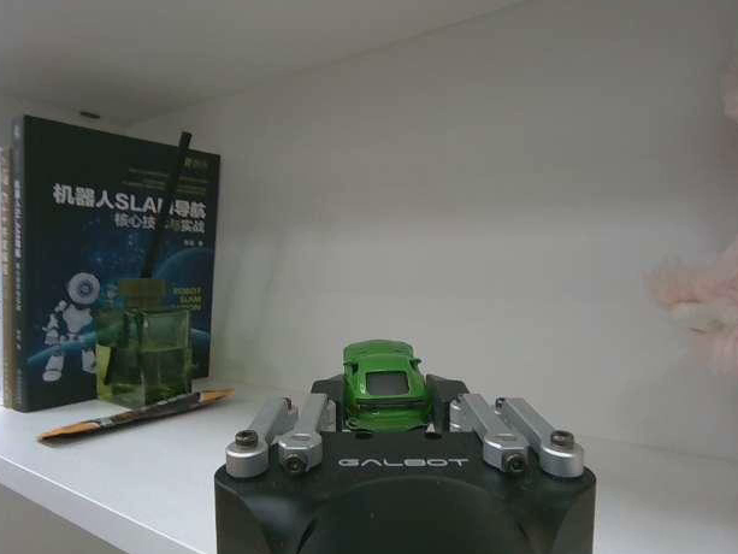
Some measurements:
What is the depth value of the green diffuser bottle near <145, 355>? 39.7 centimeters
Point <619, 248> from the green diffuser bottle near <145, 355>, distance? 37.9 centimeters
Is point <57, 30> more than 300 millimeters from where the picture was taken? Yes
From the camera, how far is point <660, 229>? 30.9 centimeters
